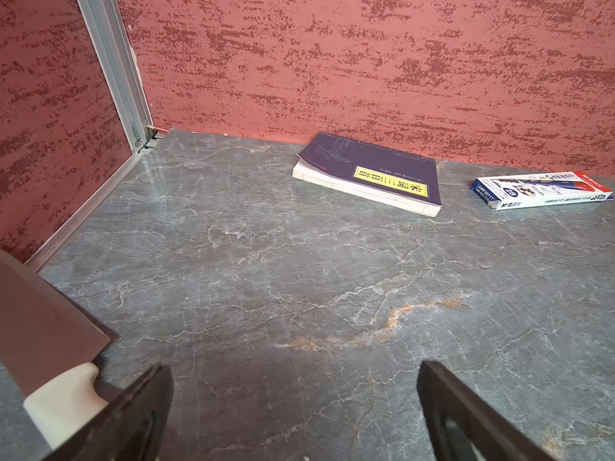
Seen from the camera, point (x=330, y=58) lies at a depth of 35 cm.
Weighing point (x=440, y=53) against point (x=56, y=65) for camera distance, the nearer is point (x=56, y=65).
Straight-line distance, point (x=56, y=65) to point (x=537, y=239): 58 cm.
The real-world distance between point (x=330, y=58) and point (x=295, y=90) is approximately 6 cm.
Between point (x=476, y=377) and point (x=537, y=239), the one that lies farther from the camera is point (x=537, y=239).
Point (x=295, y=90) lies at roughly 38 cm from the camera.
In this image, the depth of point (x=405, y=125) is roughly 41 cm.
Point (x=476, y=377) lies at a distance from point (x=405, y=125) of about 33 cm.
